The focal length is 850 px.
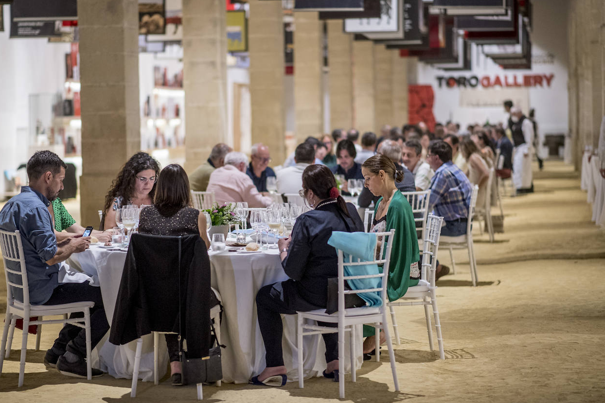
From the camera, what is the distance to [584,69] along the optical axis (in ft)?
65.7

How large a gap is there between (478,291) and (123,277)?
4.48 meters

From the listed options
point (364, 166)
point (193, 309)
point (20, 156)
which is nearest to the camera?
point (193, 309)

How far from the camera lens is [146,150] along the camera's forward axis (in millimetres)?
20107

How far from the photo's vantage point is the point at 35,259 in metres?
4.98

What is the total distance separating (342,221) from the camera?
15.6 ft

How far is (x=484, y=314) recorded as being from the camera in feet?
23.2

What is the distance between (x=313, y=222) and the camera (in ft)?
15.4

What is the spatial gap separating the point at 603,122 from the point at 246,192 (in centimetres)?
515

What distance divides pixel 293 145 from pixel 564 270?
75.6 ft

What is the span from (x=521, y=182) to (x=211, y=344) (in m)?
15.5

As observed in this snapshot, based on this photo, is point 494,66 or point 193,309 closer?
point 193,309

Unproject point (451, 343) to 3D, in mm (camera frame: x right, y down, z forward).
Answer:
(1047, 1004, 6019)

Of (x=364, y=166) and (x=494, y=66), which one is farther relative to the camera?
(x=494, y=66)

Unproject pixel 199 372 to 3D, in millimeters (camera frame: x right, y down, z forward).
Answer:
(-551, 914, 4567)

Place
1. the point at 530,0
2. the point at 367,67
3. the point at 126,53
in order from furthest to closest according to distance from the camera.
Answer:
the point at 530,0 → the point at 367,67 → the point at 126,53

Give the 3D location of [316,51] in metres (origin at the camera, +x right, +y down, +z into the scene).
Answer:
(0.31, -3.38, 19.20)

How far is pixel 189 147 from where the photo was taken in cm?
1387

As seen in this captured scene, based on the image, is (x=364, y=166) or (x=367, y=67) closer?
(x=364, y=166)

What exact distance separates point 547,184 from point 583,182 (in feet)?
13.6

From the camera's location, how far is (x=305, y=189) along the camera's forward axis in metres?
4.85

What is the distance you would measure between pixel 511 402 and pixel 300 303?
1249mm

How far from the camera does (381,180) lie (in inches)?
207
